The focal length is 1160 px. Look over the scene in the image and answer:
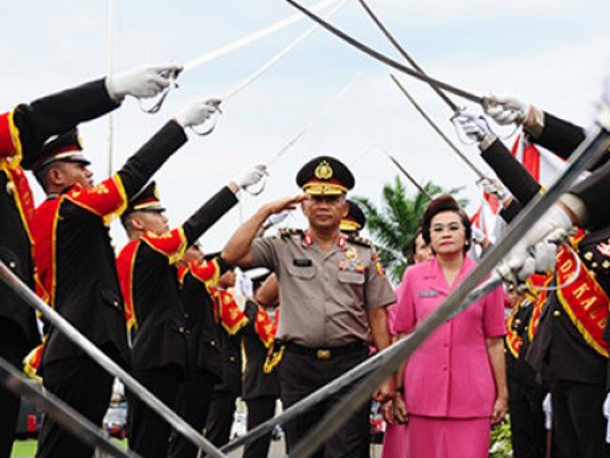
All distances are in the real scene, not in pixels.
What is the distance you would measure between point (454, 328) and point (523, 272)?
341cm

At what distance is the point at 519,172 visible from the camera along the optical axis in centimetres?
534

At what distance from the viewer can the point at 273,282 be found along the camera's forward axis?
8427 mm

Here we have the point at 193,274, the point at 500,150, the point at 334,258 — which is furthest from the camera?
the point at 193,274

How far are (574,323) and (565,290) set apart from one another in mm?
214

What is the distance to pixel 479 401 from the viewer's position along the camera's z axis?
6626 millimetres

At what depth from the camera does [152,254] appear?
7.68 m

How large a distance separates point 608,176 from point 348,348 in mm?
4317

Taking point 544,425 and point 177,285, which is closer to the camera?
point 177,285

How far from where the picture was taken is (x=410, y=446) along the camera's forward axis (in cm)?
678

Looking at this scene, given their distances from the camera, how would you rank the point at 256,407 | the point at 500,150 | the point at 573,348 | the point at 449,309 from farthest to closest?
the point at 256,407 → the point at 573,348 → the point at 500,150 → the point at 449,309

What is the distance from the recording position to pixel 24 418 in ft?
105

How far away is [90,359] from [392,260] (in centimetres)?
3697

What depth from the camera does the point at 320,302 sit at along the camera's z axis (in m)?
7.37

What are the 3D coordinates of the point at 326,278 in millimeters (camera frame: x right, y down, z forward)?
(137, 320, 7478)

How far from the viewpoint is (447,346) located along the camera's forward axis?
6687 mm

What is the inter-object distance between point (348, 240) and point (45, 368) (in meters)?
2.68

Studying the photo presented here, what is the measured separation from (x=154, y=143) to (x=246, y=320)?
6614 mm

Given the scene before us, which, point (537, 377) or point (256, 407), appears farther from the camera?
point (256, 407)

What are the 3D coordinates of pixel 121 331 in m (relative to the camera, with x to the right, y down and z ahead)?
(-0.94, 0.52, 5.98)

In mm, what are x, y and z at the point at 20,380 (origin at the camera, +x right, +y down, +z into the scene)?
(-685, 366, 2837)

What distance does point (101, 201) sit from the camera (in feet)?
19.0

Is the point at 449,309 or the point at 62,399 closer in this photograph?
the point at 449,309
